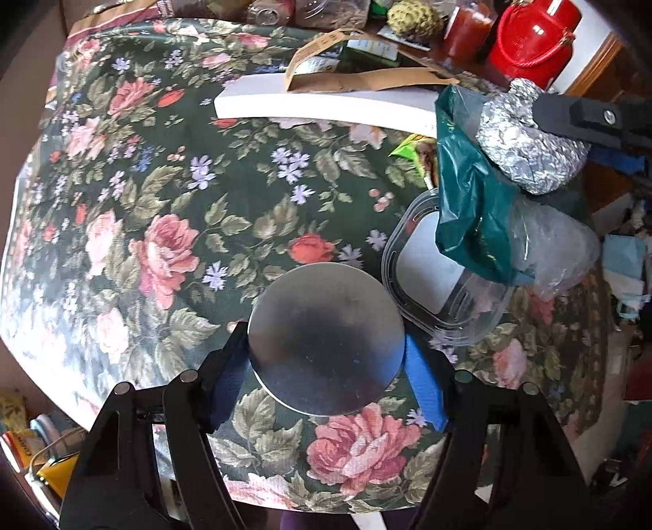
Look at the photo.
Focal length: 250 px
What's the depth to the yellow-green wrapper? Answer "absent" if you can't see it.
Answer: 14.6 cm
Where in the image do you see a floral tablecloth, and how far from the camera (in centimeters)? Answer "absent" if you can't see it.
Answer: (163,204), 13.6 cm
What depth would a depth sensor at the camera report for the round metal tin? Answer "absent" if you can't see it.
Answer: 10.3 cm
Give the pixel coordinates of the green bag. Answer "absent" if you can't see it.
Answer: (464,196)
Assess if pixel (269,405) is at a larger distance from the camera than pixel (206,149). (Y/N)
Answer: N
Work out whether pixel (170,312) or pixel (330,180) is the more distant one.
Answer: pixel (330,180)
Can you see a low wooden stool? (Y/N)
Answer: N
